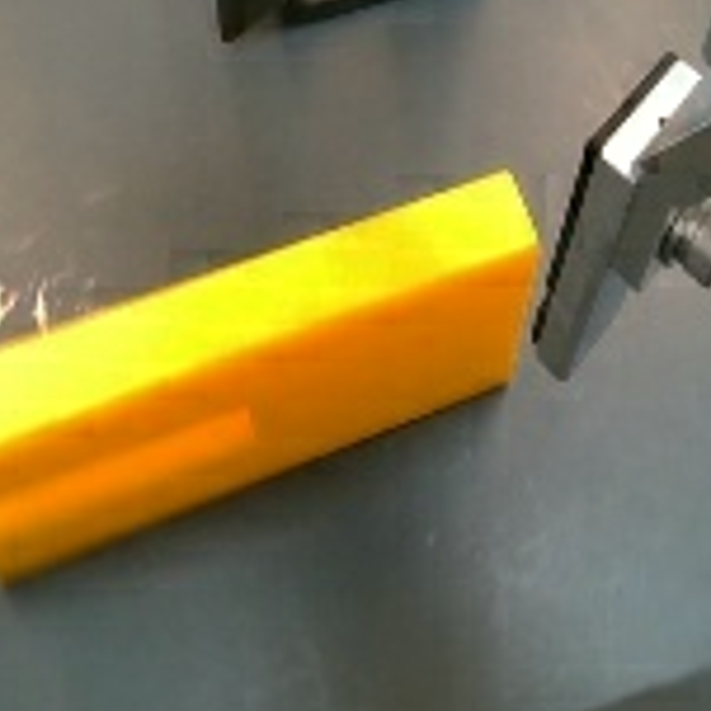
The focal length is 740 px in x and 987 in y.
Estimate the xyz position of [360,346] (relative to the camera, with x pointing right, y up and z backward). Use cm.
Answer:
(0.1, 0.2, -18.0)

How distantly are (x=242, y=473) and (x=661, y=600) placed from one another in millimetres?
114

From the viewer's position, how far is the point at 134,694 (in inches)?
7.49

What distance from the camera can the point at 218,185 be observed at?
253 millimetres

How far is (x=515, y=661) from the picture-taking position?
192 mm

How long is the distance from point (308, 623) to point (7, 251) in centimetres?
14.0

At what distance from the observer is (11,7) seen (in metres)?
0.293

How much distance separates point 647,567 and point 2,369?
16.7cm

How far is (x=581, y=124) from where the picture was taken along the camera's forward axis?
0.855ft

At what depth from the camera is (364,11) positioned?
11.25 inches

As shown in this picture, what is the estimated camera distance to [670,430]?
0.705 feet

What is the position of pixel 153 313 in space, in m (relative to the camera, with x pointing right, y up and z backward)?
(-0.047, 0.008, -0.171)

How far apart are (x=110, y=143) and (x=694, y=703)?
22.3cm

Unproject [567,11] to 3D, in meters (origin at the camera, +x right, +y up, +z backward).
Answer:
(0.083, 0.101, -0.284)

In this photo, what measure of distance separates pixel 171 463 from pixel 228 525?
2.7 cm

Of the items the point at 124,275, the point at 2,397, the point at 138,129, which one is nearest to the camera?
the point at 2,397

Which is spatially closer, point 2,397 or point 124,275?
point 2,397

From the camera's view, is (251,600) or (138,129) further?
(138,129)

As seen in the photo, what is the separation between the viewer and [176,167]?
0.257 meters

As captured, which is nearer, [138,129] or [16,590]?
[16,590]

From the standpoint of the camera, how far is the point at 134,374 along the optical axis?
166 millimetres

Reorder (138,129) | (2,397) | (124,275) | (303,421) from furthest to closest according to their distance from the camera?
(138,129)
(124,275)
(303,421)
(2,397)

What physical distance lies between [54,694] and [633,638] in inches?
5.85
